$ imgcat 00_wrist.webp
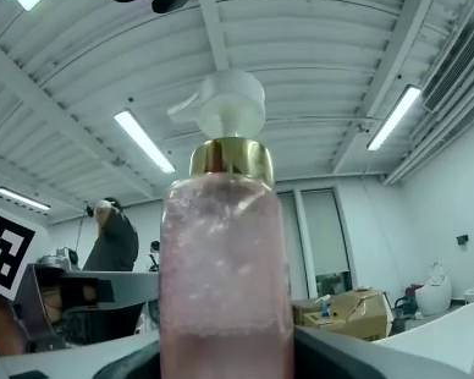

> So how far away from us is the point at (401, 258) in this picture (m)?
The point at (401, 258) sits about 2.59 m away.
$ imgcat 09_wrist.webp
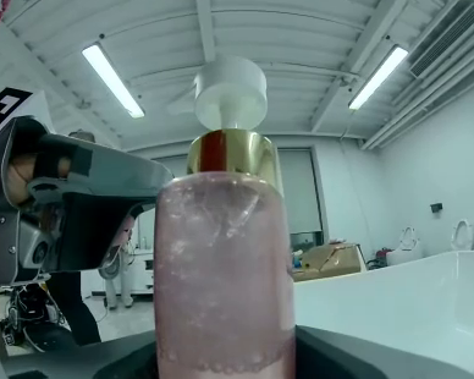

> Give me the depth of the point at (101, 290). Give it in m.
The camera is 2.63 m from the point at (101, 290).
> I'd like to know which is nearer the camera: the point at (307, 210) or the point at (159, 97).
The point at (159, 97) is closest.
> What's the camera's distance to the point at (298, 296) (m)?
0.65 m.
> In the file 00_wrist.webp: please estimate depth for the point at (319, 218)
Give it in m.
Roughly 3.42 m from the viewpoint.
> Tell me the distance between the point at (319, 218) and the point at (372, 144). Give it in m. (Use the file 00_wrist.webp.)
Close to 1.65 m.
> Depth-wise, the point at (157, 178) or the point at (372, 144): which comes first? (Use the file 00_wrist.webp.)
The point at (372, 144), it seems.
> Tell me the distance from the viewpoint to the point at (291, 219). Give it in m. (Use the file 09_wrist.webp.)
Somewhere near 3.31 m.
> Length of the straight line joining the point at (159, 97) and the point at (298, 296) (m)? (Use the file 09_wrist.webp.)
I get 3.04 m.
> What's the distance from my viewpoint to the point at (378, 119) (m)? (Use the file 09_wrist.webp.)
Maybe 3.14 m.
